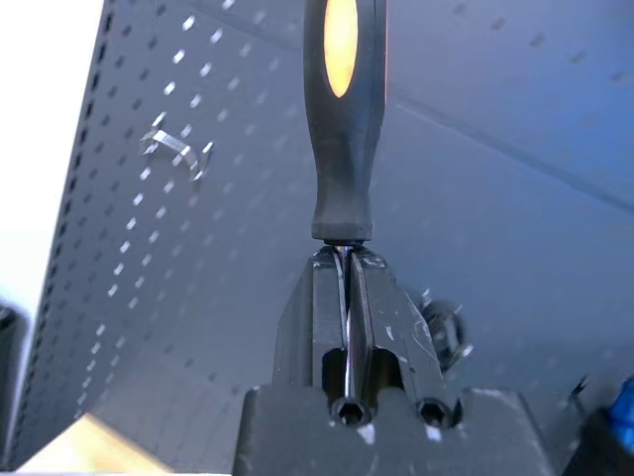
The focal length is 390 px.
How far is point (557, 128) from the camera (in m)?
0.233
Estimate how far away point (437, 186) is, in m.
0.260
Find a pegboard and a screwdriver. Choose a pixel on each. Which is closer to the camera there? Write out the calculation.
Pegboard: at (502, 185), depth ≈ 24.9 cm
Screwdriver: at (344, 30), depth ≈ 10.2 cm
Comparison: 10.2 < 24.9
Answer: screwdriver
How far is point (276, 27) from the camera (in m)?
0.261
